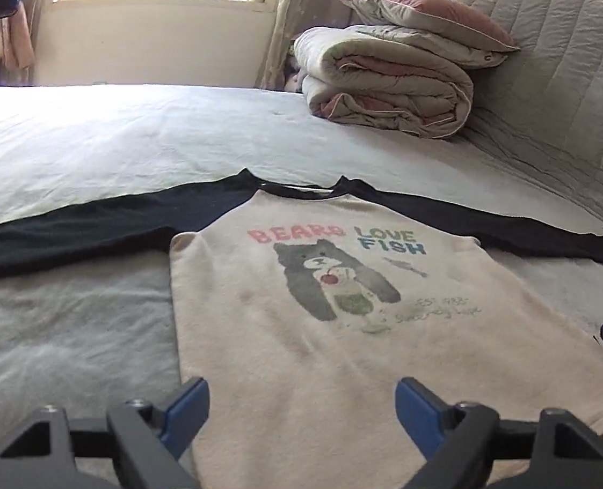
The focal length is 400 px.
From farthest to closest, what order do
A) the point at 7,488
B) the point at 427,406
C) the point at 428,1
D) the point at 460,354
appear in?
the point at 428,1 > the point at 460,354 > the point at 427,406 > the point at 7,488

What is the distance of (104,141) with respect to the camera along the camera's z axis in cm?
51.4

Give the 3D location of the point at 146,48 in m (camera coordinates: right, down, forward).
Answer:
(-0.931, -1.224, 2.126)

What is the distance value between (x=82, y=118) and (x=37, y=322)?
1.739 ft

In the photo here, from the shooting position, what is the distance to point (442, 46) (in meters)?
1.012

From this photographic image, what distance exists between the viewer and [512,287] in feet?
1.086

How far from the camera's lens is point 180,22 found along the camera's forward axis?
210.4 centimetres

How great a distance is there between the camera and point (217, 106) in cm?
74.9

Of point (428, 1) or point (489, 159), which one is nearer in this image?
point (489, 159)

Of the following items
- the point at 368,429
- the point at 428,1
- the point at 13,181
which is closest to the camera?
the point at 368,429

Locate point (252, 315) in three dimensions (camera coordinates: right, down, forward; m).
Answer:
(-0.031, 0.045, 0.252)

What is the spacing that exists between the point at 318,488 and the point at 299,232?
0.759ft

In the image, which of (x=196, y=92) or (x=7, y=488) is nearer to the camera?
(x=7, y=488)

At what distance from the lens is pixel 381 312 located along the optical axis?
274 millimetres

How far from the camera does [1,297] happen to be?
222mm

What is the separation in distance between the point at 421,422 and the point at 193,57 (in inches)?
100.28

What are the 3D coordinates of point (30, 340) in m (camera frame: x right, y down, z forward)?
(-0.166, 0.053, 0.199)

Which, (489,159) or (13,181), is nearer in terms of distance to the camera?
(13,181)

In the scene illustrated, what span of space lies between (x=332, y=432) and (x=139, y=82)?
8.291 ft

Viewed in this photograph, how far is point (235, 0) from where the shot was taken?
212.6cm

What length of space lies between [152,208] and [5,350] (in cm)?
19.3

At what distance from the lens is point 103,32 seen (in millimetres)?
1988

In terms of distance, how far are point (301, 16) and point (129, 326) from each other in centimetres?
237.0
